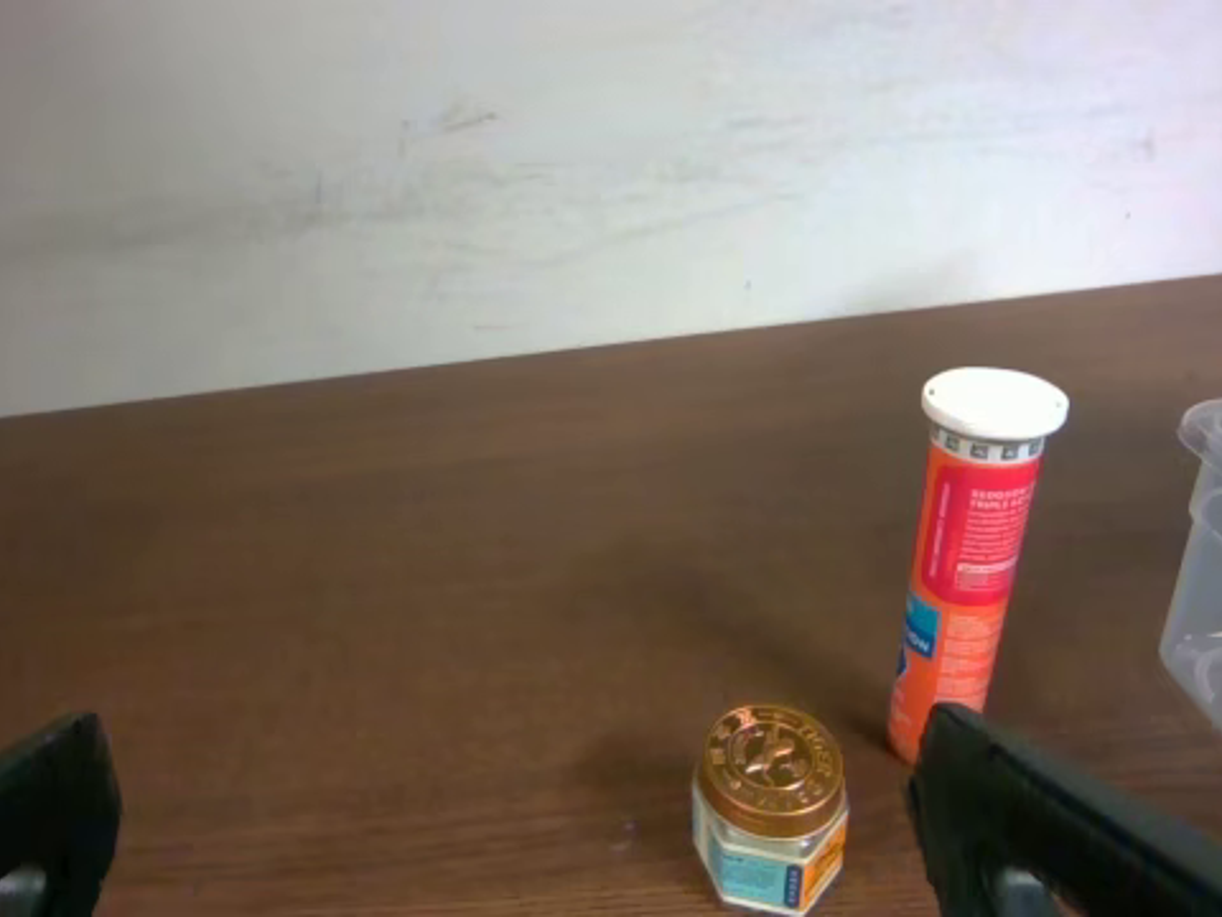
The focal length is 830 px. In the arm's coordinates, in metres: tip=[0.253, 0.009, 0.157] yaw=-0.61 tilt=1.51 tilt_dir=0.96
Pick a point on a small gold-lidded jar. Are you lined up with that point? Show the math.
Small gold-lidded jar: at (770, 790)
Going straight down, the gripper lands: below the image
Offset right in the image: about 0.053 m
Offset up in the image: about 0.081 m
Image right, in the arm's axes = (cos(yaw), sin(yaw)) = (cos(-0.61), sin(-0.61)) = (0.820, -0.573)
Image up, in the arm's axes = (-sin(yaw), cos(yaw)) = (0.573, 0.820)
Move = offset right * image right + offset up * image up = 0.053 * (0.820, -0.573) + 0.081 * (0.573, 0.820) = (0.090, 0.036) m
New position = tip + move = (0.253, 0.009) + (0.090, 0.036) = (0.343, 0.045) m
Length of the move = sqrt(0.090^2 + 0.036^2) = 0.097 m
Lined up (within 0.02 m)? 0.097 >= 0.02, so no
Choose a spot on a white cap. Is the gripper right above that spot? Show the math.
White cap: at (1004, 406)
Going straight down, the gripper lands: below the image
Offset right in the image: about 0.125 m
Offset up in the image: about 0.131 m
Image right, in the arm's axes = (cos(yaw), sin(yaw)) = (cos(-0.61), sin(-0.61)) = (0.820, -0.573)
Image up, in the arm's axes = (-sin(yaw), cos(yaw)) = (0.573, 0.820)
Move = offset right * image right + offset up * image up = 0.125 * (0.820, -0.573) + 0.131 * (0.573, 0.820) = (0.178, 0.036) m
New position = tip + move = (0.253, 0.009) + (0.178, 0.036) = (0.431, 0.045) m
Length of the move = sqrt(0.178^2 + 0.036^2) = 0.182 m
Lined up (within 0.02 m)? 0.182 >= 0.02, so no
